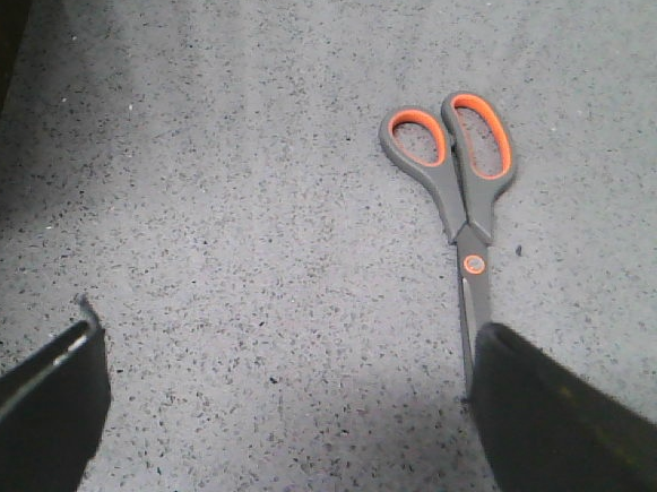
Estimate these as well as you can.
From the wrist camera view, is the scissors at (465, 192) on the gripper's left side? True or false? False.
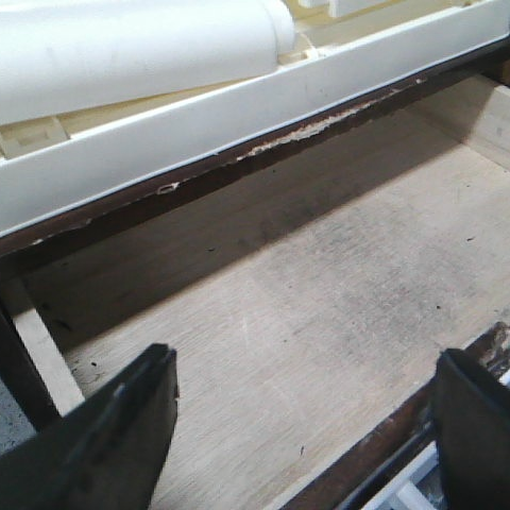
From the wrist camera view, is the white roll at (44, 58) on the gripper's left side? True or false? True.
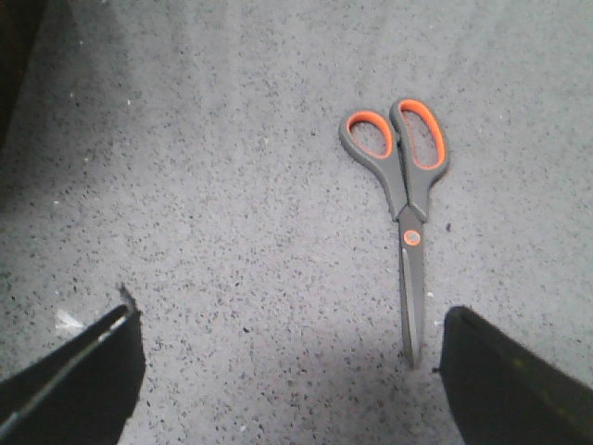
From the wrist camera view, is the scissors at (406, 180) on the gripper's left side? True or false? False.
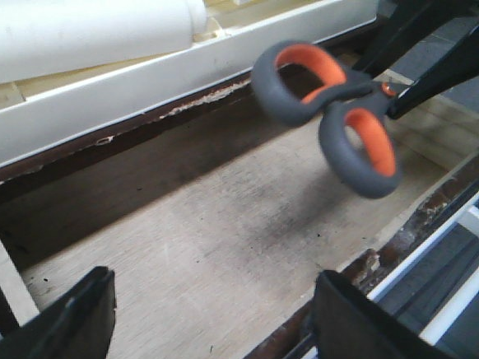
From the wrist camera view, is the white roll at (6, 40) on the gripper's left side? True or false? True.
